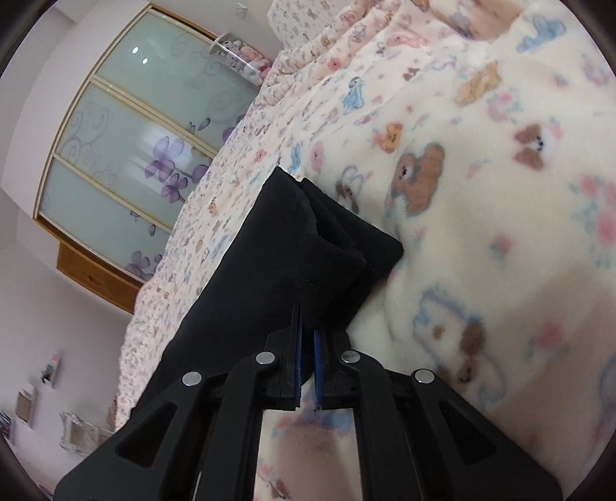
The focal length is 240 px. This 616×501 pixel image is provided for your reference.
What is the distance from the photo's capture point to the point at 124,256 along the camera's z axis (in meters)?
1.967

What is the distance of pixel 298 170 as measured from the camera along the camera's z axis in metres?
0.221

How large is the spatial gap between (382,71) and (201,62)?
218.6cm

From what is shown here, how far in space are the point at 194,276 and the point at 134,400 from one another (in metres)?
0.593

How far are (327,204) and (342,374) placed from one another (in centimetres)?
10.0

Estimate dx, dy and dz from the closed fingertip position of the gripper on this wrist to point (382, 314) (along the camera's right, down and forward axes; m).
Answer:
(0.032, -0.008, -0.029)

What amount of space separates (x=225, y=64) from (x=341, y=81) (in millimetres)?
2056

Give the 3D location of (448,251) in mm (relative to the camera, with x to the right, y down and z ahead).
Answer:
(50, 0, 74)

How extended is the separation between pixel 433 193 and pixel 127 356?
1.254 m

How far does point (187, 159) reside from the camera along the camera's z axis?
5.960 feet

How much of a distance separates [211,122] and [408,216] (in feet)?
7.126

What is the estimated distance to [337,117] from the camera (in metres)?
0.194

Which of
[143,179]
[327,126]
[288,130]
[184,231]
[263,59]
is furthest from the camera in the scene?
[143,179]

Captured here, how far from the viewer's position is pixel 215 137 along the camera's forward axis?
5.950 ft

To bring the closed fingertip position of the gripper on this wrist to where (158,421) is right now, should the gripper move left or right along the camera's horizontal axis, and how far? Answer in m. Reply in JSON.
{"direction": "left", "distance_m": 0.046}

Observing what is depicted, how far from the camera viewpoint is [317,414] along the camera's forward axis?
0.311ft

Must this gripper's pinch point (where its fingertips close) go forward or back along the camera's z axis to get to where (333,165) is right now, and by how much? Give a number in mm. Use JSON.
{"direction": "forward", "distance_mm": 35}

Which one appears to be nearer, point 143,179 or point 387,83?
point 387,83

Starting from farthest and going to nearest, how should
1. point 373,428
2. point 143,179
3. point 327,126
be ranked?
point 143,179 > point 327,126 > point 373,428

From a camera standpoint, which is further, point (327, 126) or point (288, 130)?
point (288, 130)

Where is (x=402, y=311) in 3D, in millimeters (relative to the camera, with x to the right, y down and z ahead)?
(38, 24, 89)

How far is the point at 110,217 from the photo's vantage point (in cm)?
173.6

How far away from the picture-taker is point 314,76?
0.340 m

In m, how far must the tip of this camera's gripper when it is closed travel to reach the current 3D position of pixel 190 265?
0.395

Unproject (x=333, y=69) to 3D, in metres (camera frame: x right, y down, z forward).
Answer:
(0.043, -0.301, 0.309)

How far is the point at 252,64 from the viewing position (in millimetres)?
1370

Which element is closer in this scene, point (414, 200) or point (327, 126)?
point (414, 200)
